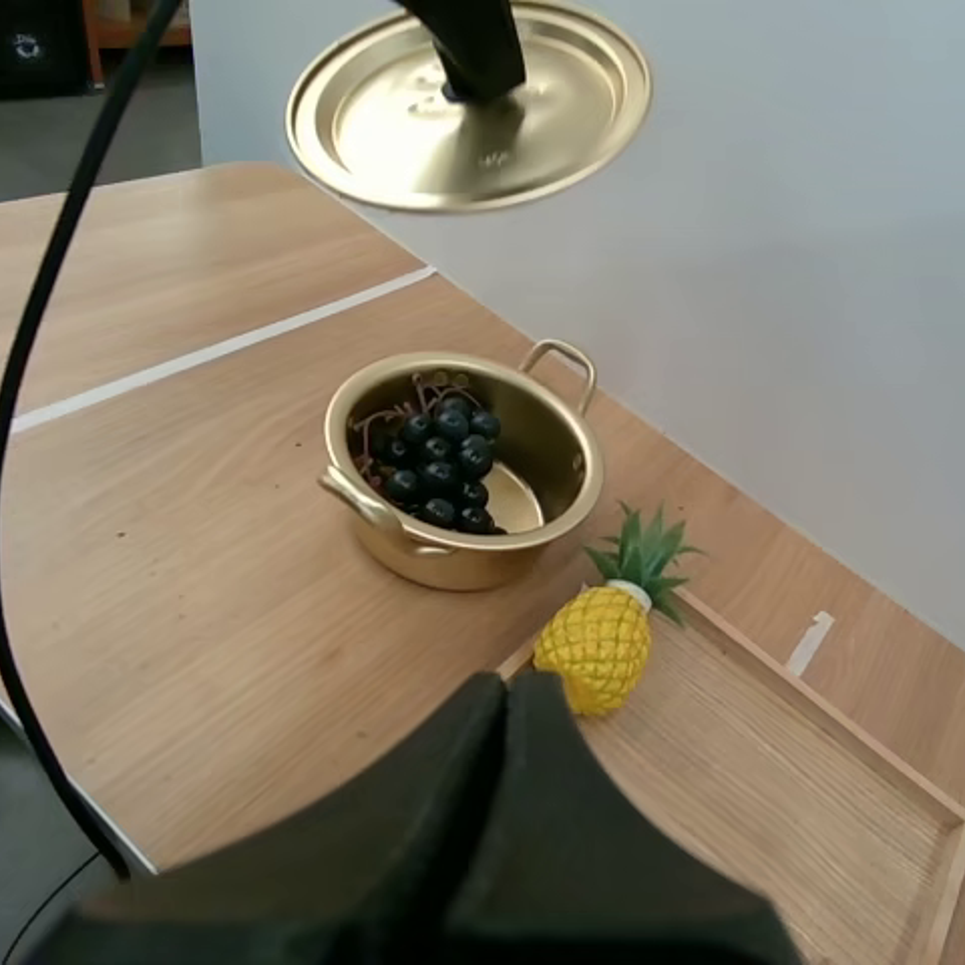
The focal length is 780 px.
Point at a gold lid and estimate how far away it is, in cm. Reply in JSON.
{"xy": [376, 131], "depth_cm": 34.8}
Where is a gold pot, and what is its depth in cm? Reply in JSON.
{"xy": [545, 477], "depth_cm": 52.6}
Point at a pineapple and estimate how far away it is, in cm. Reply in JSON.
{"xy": [594, 642], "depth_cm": 39.9}
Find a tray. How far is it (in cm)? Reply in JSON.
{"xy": [728, 752], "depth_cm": 44.3}
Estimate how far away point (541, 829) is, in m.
0.069
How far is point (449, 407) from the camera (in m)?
0.478
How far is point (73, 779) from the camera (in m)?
0.339
